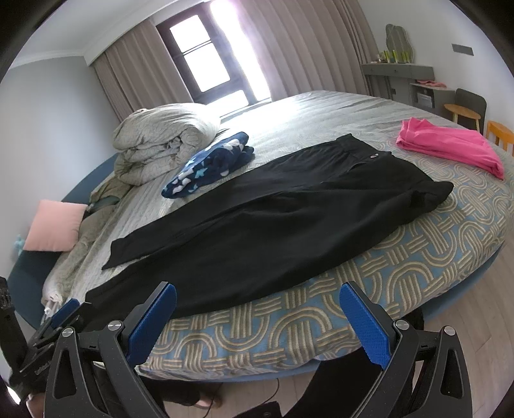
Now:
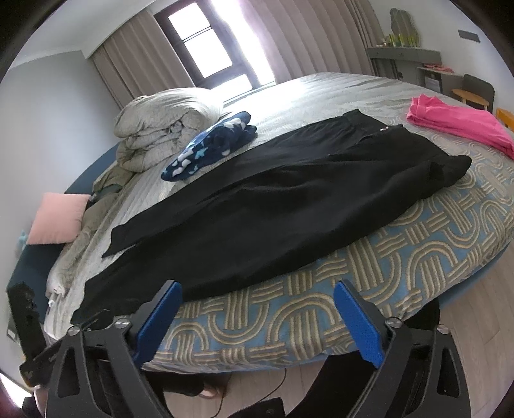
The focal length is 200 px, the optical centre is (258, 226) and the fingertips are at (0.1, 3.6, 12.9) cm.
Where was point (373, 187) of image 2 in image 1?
[360, 215]
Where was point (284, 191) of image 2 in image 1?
[280, 217]
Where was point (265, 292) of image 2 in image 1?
[265, 306]
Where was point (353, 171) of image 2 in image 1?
[343, 199]
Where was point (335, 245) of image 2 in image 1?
[325, 266]
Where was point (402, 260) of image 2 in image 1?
[382, 279]
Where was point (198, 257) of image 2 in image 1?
[202, 275]
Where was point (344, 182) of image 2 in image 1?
[335, 210]
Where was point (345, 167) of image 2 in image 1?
[336, 195]
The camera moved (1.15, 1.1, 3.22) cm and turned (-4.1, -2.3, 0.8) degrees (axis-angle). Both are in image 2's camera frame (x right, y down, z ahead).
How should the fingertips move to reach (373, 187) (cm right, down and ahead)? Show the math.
Same point in image 1: (360, 215)
Lens distortion: too large to triangulate
Estimated depth: about 20.4 cm
Right of the camera: about 13.5 cm
Down from the camera: about -4.5 cm
Offset = (right, down, depth) - fingertips = (13.5, -4.5, 20.4) - (0.1, 3.6, 12.9) = (13.4, -8.1, 7.5) cm
Would closing now pinch that exact spot? no
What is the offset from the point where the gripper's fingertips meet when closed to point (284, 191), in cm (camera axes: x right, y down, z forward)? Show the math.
Same point in image 1: (280, 217)
Lens distortion: small
With the camera's turn undone = (280, 217) rotated by (4.1, 2.3, -0.8) degrees = (288, 202)
Disparity in y = 202 - 191 = 11 px
Pixels from centre = 202 - 226 = -24 px
Depth = (focal length * move down - pixels from centre * move ahead) / disparity = (200 * 1.1 - (-24) * 3.22) / 11 = (220 - (-77.28)) / 11 = 297.28 / 11 = 27.0 cm
Right of the camera = (x - centre x) * depth / focal length = (284 - 258) * 27.0 / 200 = 3.5 cm
Down from the camera = (y - centre y) * depth / focal length = (191 - 226) * 27.0 / 200 = -4.7 cm
Offset = (right, down, depth) - fingertips = (3.5, -4.7, 27.0) - (0.1, 3.6, 12.9) = (3.4, -8.3, 14.1) cm
Would closing now pinch that exact spot? no
